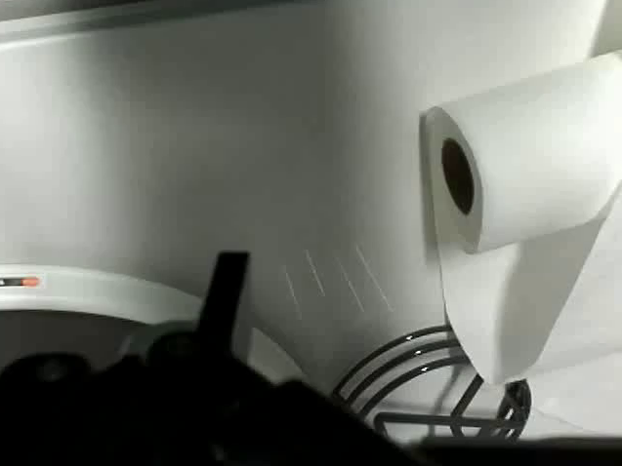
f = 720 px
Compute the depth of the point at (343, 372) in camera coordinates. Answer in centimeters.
It's about 54.3 centimetres away.
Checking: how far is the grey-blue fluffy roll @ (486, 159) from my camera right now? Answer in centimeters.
I'd need a view that shows the grey-blue fluffy roll, and this one doesn't.
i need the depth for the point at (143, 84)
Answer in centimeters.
37.6 centimetres or so.
